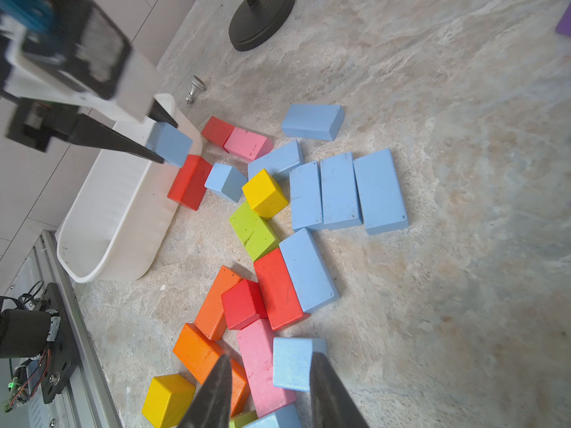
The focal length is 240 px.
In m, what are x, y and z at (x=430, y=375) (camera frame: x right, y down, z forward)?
(0.090, 0.094, 0.151)

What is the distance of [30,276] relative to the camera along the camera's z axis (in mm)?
494

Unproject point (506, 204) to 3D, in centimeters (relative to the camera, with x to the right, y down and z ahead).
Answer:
(14.5, -0.6, 16.8)

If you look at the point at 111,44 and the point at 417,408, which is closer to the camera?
the point at 111,44

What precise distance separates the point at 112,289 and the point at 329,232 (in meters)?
0.334

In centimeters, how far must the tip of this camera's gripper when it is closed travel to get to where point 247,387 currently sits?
12.5

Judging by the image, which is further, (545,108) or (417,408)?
(545,108)

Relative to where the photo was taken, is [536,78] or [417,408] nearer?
[417,408]

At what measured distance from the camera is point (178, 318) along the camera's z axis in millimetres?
260

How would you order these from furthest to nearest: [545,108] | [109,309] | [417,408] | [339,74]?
[109,309] → [339,74] → [545,108] → [417,408]

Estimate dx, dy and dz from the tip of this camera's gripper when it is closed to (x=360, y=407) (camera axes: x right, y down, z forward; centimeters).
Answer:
(5.6, 6.7, 6.8)

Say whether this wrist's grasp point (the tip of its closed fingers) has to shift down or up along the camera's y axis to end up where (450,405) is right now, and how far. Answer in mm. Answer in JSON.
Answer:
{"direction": "down", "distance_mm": 50}

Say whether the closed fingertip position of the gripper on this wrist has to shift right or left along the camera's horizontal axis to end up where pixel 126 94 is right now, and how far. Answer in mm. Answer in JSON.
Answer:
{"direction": "left", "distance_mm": 79}

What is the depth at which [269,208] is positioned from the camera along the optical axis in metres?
0.240

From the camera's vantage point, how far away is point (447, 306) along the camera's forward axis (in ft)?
0.527

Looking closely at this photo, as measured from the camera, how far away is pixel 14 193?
507mm

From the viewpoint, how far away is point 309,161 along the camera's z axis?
0.256 meters

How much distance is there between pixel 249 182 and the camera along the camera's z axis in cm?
24.2

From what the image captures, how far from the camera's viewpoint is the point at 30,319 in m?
0.330

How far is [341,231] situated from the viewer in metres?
0.212

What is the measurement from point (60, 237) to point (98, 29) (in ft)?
1.132

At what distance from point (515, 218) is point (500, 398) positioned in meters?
0.099

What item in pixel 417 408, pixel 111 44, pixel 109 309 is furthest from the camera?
pixel 109 309

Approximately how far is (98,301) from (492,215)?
1.573 ft

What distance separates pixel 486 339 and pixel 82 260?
44.3 centimetres

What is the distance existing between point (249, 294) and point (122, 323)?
0.228 m

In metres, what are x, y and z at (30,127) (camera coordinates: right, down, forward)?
(-0.179, -0.057, 0.159)
